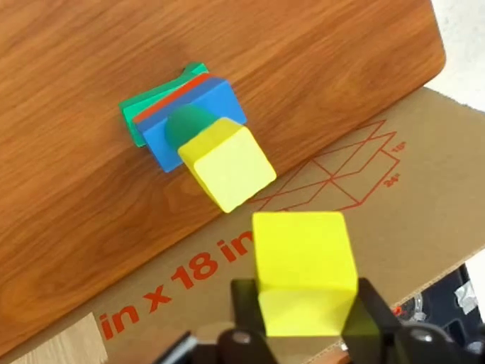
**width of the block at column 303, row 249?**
3.1 cm

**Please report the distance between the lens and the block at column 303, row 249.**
17.2 cm

